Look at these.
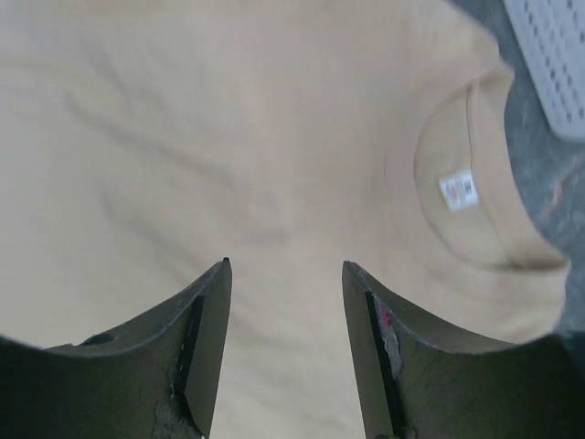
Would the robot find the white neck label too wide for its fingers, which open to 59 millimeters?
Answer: No
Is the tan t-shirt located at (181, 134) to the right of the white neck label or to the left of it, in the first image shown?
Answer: Left
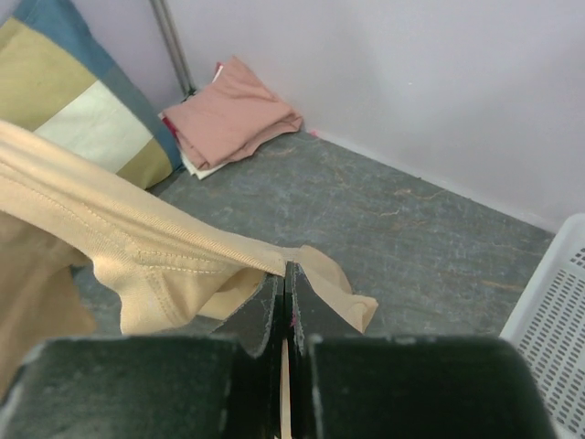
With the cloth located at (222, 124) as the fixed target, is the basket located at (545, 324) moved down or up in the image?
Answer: Up
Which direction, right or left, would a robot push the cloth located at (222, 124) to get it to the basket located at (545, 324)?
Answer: Right
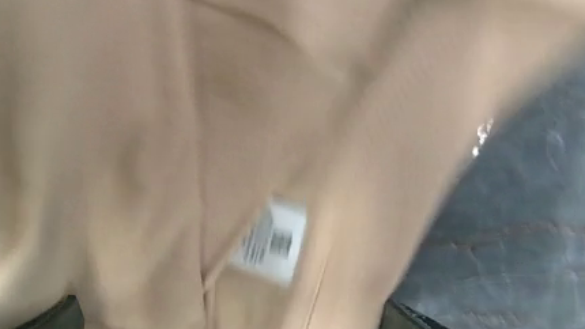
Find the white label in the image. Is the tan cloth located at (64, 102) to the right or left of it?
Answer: Left
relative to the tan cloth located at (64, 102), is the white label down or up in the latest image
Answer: Down
